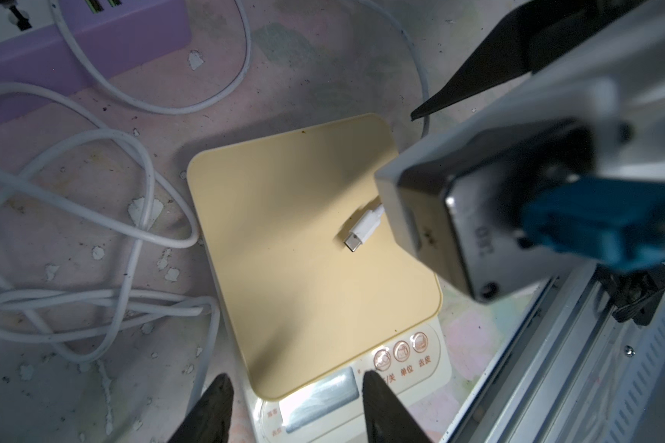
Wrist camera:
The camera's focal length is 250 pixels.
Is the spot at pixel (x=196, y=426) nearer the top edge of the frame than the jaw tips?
No.
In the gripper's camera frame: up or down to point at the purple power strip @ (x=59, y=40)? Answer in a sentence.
Move the hand up.
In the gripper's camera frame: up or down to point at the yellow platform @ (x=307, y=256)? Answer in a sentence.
Move the hand up.
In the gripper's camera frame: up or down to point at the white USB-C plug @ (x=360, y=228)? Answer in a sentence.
Move the hand up.
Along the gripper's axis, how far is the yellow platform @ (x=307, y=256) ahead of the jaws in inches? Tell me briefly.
About 2 inches along the axis.
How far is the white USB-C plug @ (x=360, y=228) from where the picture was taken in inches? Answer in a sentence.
The camera is 6 inches from the white USB-C plug @ (x=360, y=228).
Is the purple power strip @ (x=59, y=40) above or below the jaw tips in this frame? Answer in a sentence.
In the frame, the purple power strip @ (x=59, y=40) is above the jaw tips.
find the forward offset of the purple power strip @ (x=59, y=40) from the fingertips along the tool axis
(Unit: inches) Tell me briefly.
Around 3 inches forward.
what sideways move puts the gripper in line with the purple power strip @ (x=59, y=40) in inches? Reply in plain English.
Roughly 4 inches to the left for the purple power strip @ (x=59, y=40).
